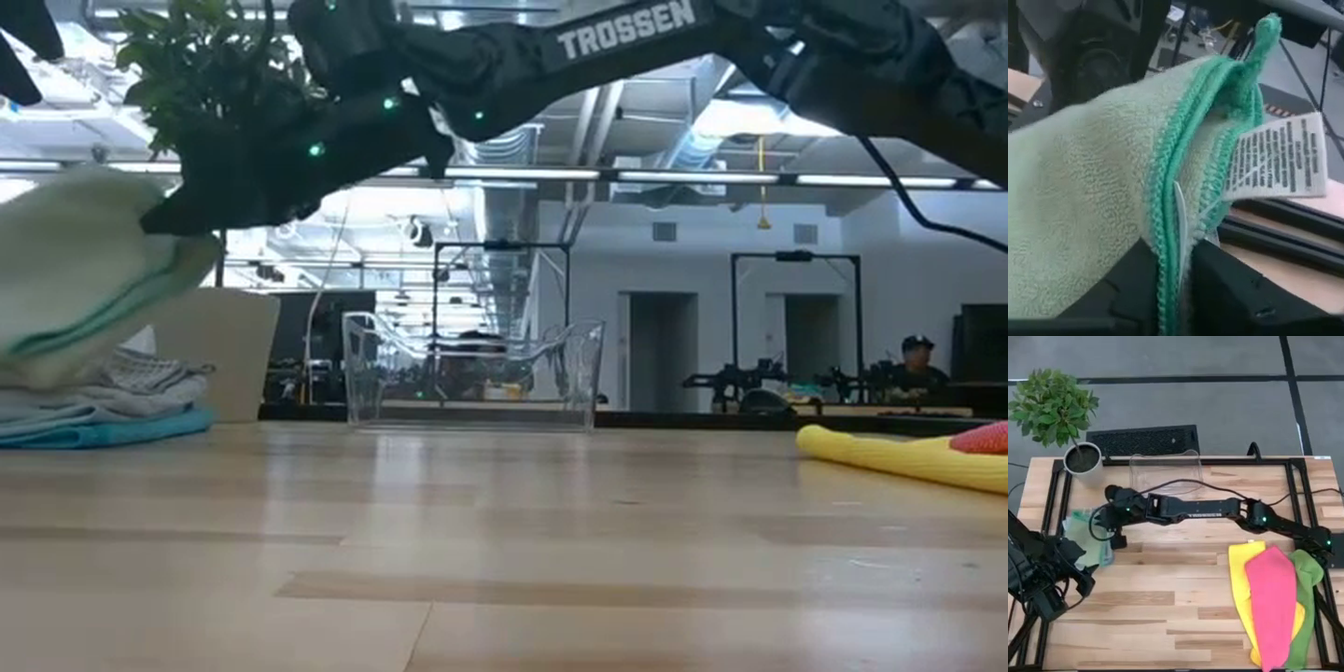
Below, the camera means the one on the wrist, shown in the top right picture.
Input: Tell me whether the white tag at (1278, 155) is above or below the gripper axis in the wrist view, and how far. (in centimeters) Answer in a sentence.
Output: From the hand camera's perspective, the white tag at (1278, 155) is offset from the gripper centerline by 3.0 centimetres up.
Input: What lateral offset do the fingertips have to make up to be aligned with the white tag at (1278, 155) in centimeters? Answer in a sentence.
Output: The off-center distance of the white tag at (1278, 155) from the gripper centerline is 3.1 centimetres right.
